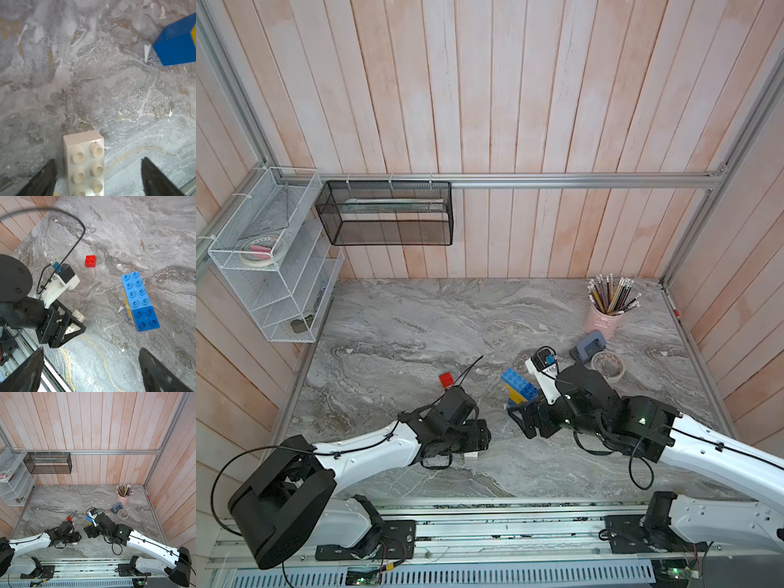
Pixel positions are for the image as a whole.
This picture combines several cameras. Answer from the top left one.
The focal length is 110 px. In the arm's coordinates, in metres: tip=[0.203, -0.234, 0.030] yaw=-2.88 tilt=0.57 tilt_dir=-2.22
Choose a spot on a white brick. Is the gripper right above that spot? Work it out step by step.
White brick: pixel (84, 162)
Spot straight below the gripper: (98, 162)
Offset right in the image ~ -0.012 m
Offset up in the image ~ 0.001 m
Image right, in the arm's axes = (cos(yaw), sin(yaw)) = (cos(-2.88), sin(-2.88)) = (-0.966, -0.259)
Image up, in the arm's axes = (-sin(yaw), cos(yaw)) = (0.259, -0.966)
Move = offset right * image right + offset up * image up = -0.012 * (-0.966, -0.259) + 0.001 * (0.259, -0.966) = (0.012, 0.002) m
New position = tip + move = (0.203, -0.234) + (0.012, 0.002) = (0.215, -0.232) m
Length of the move = sqrt(0.012**2 + 0.002**2) = 0.012 m
Lined up (within 0.02 m)? 0.012 < 0.02, so yes
